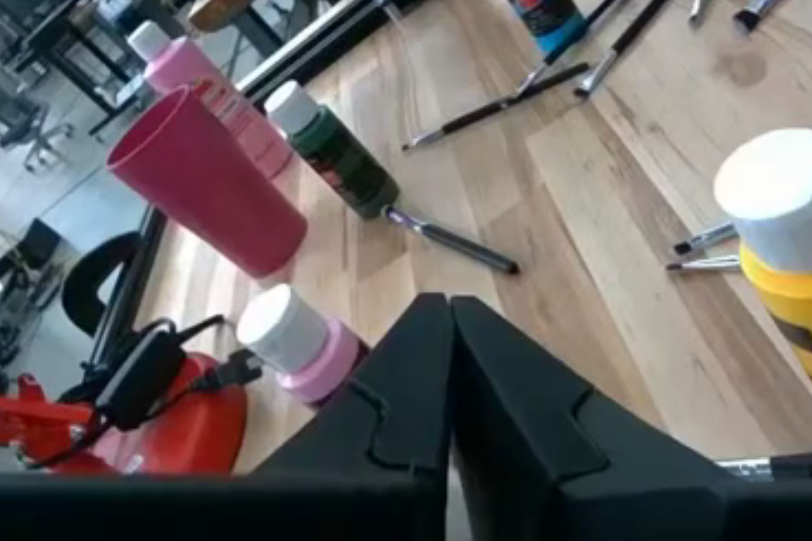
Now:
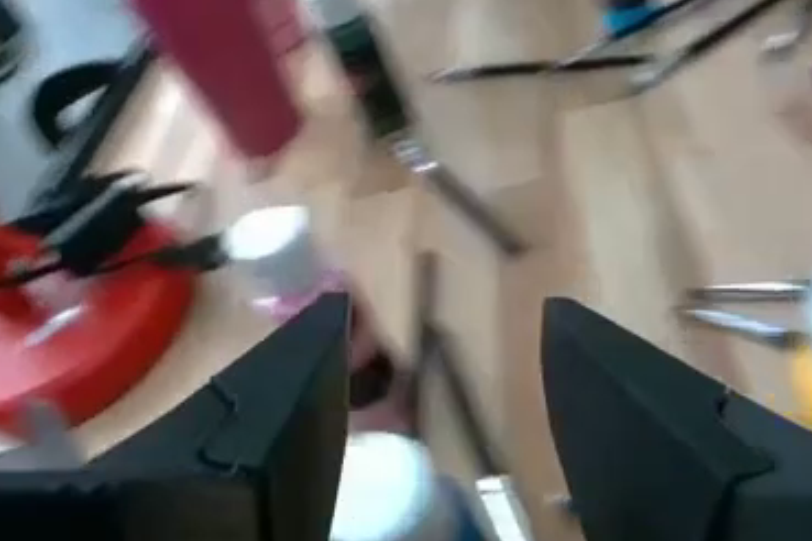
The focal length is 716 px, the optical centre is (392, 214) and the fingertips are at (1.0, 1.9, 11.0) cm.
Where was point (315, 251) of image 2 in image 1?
[310, 313]
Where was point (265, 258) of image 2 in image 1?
[264, 329]
